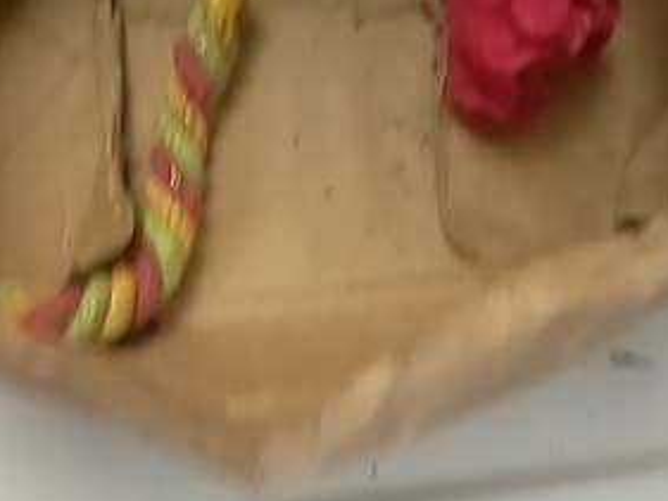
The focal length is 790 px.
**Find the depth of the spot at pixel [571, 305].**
139 mm

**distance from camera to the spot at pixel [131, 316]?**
231 mm

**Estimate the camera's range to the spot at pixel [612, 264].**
143 mm

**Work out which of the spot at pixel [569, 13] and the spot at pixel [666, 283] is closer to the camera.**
the spot at pixel [666, 283]

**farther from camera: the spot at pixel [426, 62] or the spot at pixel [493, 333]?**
the spot at pixel [426, 62]

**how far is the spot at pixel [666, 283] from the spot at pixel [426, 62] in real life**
148 mm

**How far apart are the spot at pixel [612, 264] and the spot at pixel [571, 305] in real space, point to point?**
11 mm

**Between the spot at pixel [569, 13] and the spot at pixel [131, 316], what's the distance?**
147 mm

